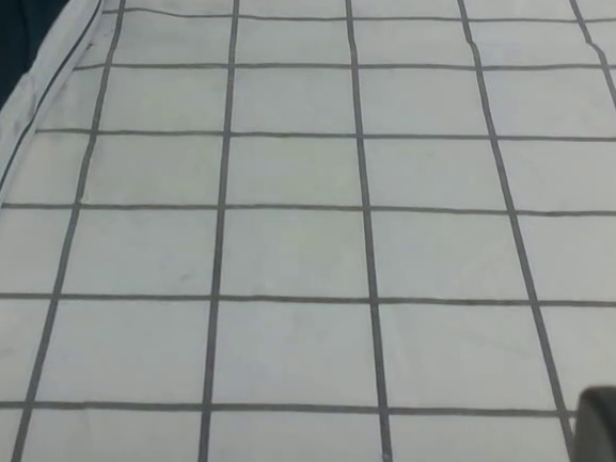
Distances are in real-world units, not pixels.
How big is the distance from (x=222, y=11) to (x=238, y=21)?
10mm

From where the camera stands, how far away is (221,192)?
0.325 metres

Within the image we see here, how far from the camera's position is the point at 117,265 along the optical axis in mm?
299

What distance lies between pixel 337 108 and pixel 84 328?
0.134 m

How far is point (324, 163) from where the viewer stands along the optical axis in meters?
0.338

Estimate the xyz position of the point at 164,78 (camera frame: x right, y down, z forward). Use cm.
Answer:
(-5.5, -5.9, 37.1)

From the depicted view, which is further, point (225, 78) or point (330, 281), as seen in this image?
point (225, 78)

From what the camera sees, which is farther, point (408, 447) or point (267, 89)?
point (267, 89)

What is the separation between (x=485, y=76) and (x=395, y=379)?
0.153 m

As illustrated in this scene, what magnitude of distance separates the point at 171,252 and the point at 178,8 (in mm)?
146

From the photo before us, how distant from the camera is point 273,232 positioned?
31.2cm

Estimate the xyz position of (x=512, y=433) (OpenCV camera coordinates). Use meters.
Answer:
(0.054, 0.054, 0.261)

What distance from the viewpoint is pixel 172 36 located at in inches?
15.43

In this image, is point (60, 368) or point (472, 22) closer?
point (60, 368)

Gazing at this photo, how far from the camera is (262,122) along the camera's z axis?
35.3cm

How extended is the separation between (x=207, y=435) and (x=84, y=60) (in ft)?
0.606

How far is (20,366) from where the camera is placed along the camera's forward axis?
0.269 meters

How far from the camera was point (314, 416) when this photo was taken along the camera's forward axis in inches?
10.32

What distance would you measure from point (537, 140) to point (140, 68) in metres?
0.152

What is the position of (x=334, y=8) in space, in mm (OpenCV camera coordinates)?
(11, -95, 412)

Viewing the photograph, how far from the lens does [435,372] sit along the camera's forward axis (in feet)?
0.901
